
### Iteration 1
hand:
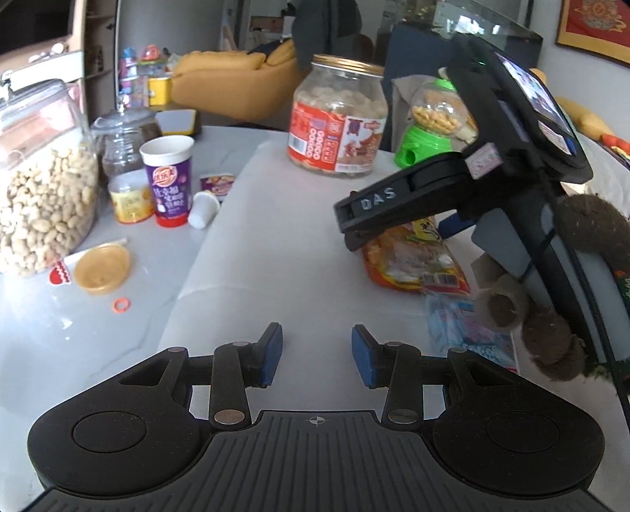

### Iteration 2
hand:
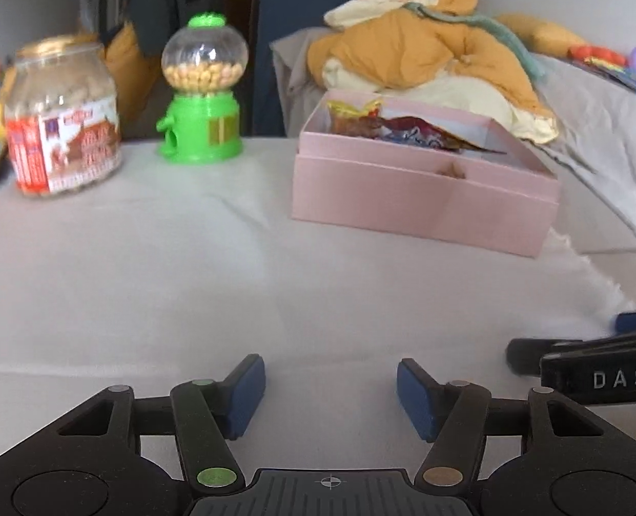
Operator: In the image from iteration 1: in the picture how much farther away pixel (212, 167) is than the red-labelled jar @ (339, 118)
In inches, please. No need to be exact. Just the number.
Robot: 11
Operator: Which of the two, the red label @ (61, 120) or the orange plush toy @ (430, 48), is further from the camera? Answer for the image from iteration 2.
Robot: orange plush toy
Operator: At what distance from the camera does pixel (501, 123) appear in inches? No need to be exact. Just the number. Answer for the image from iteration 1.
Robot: 4
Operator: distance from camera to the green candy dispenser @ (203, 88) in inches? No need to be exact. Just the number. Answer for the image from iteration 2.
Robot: 13
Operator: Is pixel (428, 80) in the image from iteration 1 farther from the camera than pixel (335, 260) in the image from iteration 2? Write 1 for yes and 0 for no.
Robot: 1
